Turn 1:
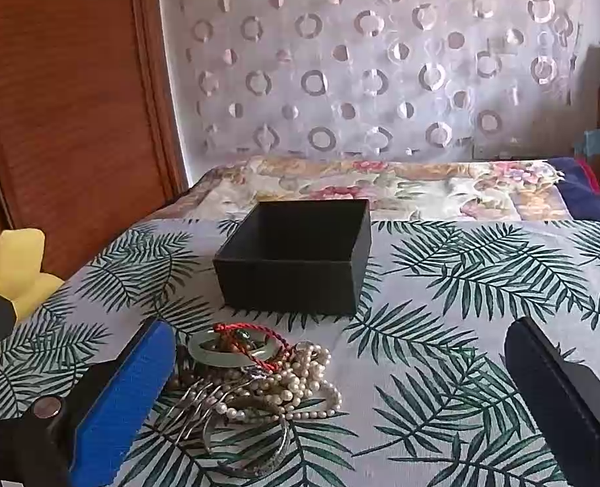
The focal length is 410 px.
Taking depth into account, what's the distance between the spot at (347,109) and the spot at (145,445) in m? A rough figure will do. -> roughly 2.1 meters
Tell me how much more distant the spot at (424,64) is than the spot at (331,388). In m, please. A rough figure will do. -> My estimate is 1.6 meters.
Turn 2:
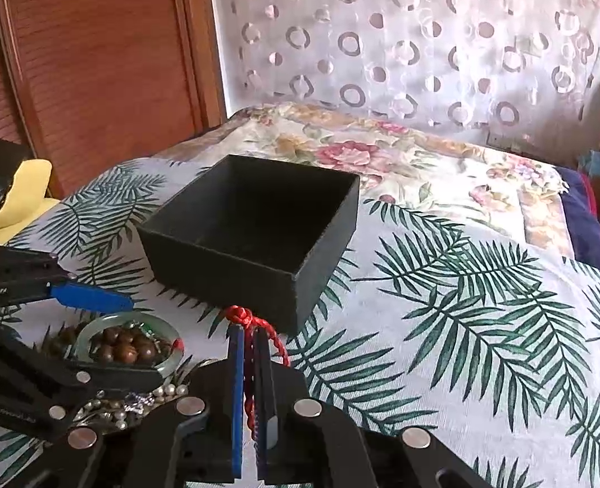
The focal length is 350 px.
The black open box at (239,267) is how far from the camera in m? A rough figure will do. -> Roughly 0.2 meters.
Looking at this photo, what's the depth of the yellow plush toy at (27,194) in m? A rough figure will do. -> The depth is 0.5 meters.
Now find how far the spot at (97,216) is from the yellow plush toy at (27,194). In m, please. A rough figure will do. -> It comes to 0.3 meters.
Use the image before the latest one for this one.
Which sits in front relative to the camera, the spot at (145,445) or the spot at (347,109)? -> The closer one is the spot at (145,445).
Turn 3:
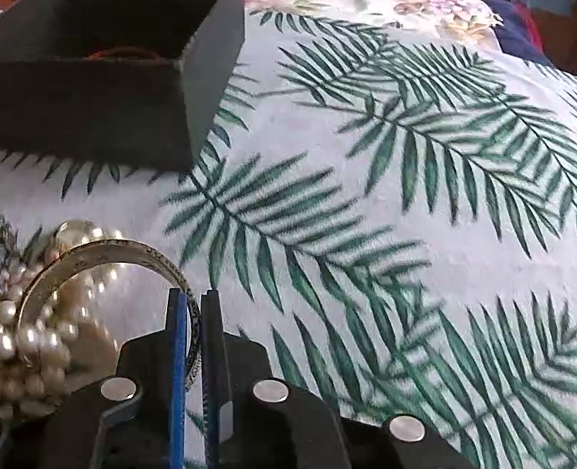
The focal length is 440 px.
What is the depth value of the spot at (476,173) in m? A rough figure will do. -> 0.2 meters, roughly.
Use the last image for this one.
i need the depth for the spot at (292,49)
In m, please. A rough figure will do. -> Around 0.3 meters.
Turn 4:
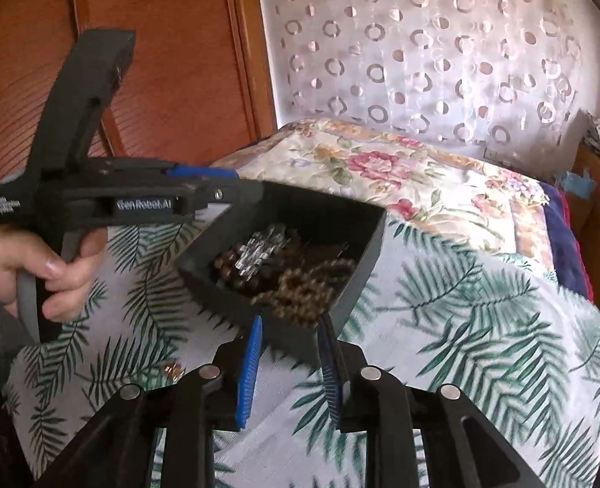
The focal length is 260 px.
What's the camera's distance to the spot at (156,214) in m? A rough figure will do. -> It's about 0.1 meters away.
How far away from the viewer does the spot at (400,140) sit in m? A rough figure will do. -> About 1.2 meters from the camera.
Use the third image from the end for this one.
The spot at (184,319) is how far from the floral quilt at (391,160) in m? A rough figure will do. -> approx 1.0 meters
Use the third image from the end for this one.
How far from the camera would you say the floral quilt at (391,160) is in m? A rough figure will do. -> It's 1.1 meters away.
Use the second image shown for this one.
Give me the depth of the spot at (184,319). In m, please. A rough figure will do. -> Roughly 0.2 meters.
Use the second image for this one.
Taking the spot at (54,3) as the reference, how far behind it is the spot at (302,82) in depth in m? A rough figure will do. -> My estimate is 1.4 meters.
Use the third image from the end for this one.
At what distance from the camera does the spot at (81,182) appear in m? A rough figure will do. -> Close to 0.9 meters.
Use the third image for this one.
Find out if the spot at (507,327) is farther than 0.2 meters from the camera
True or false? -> false
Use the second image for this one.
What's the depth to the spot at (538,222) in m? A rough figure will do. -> The camera is 0.8 meters from the spot at (538,222).
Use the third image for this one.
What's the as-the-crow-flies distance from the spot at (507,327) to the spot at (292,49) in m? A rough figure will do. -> They're about 0.2 meters apart.
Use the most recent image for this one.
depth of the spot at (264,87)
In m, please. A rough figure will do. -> The depth is 1.9 meters.
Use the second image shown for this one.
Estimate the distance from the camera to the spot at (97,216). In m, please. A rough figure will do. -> Somewhere near 0.4 meters.
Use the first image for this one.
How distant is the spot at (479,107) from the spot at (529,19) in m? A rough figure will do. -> roughly 0.6 meters
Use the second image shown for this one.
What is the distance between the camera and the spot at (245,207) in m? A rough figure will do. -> Its depth is about 0.3 meters.
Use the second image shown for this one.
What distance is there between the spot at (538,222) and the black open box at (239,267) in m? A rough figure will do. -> ~0.9 meters
